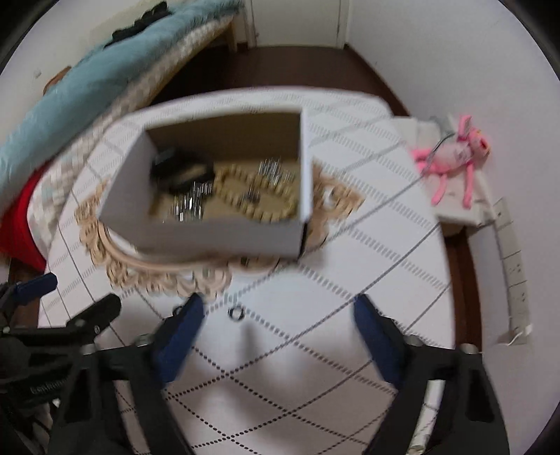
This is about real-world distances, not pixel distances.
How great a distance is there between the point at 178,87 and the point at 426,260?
1.74 meters

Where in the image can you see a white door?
[298, 21]

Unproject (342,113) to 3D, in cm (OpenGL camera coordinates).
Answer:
(9.8, 19.0, -27.9)

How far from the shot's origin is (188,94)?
1111 millimetres

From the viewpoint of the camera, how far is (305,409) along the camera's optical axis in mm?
139

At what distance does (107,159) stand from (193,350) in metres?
0.34

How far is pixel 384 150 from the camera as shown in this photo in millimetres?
245

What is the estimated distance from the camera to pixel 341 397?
142 mm

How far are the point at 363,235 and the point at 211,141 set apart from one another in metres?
0.19

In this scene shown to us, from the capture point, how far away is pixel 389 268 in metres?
0.18

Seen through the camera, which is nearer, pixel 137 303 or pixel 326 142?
pixel 137 303

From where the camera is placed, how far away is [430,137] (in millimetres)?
573

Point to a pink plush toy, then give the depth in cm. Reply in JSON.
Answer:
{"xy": [455, 154], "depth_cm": 46.9}

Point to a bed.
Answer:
(81, 94)

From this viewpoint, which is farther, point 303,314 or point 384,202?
point 384,202

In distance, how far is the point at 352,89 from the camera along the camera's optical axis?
107.4 centimetres

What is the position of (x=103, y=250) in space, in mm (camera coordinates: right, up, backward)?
(-218, -15, -204)

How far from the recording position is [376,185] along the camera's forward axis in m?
0.22

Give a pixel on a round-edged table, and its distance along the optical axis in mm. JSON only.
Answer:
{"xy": [315, 367], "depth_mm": 155}

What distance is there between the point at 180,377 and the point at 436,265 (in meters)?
0.28

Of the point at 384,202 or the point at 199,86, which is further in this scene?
the point at 199,86
